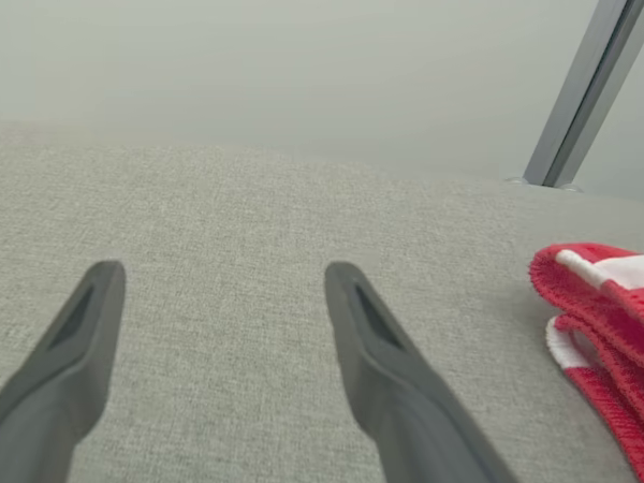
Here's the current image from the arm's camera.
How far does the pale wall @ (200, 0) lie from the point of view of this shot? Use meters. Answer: It's 0.608 meters away.
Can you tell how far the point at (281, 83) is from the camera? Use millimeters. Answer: I'd say 661 millimeters.
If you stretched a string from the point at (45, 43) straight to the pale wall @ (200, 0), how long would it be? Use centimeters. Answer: Close to 21.9 centimeters.
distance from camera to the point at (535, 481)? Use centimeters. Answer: Depth: 19.1 centimeters.
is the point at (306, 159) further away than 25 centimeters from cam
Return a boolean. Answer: true
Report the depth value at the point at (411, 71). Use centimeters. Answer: The point at (411, 71) sits about 65.0 centimeters away.
